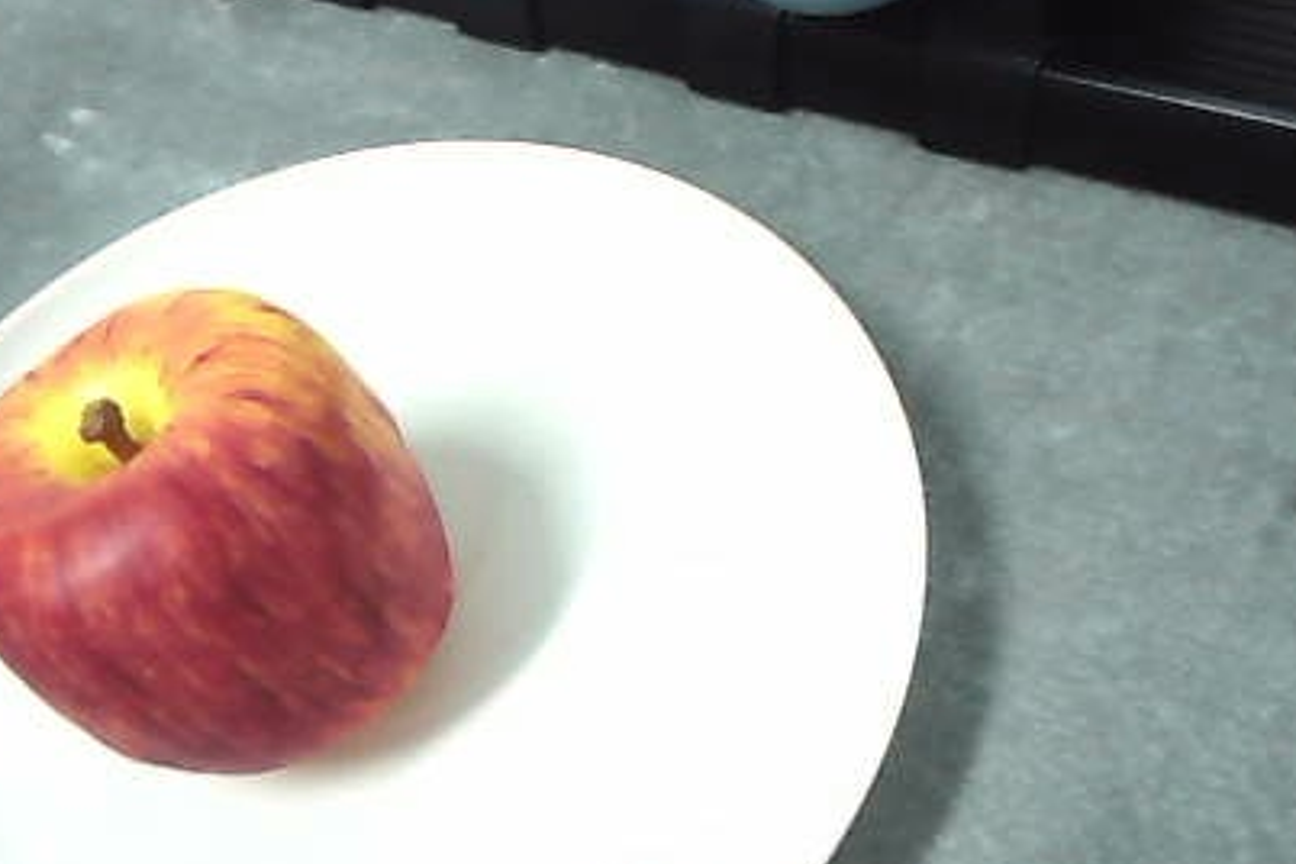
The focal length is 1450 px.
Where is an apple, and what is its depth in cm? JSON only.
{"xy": [188, 527], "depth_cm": 20.0}
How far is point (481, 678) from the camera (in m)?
0.257
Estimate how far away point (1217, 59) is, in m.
0.290
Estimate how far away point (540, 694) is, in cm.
25.2
